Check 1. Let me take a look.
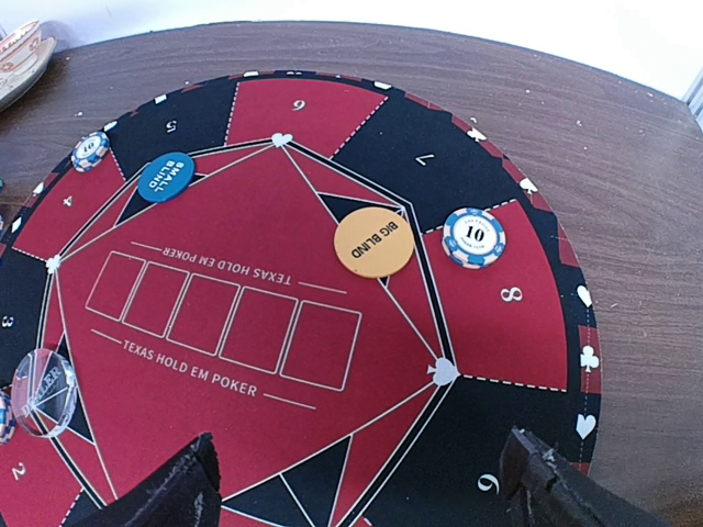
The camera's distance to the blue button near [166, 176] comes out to 255 millimetres.
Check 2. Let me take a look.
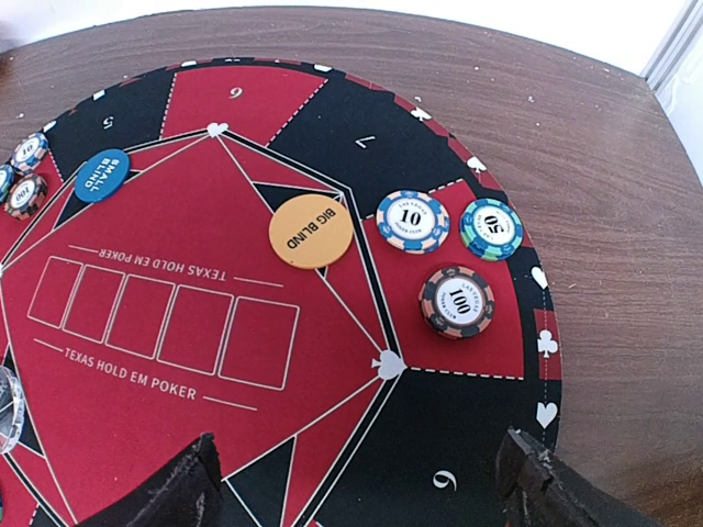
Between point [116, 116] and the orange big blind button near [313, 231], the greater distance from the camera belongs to point [116, 116].
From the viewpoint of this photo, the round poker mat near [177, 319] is 188 millimetres away.
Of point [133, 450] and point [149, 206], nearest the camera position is point [133, 450].
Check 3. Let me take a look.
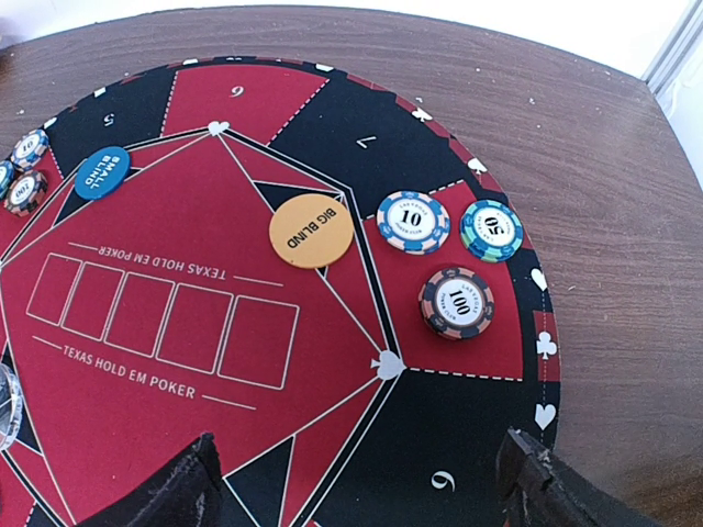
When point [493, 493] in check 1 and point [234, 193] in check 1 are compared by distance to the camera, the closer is point [493, 493] in check 1.
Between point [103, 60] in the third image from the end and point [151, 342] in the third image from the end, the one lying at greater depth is point [103, 60] in the third image from the end.
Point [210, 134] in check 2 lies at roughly 249 millimetres from the camera.
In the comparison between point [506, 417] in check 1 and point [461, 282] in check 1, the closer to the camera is point [506, 417] in check 1.
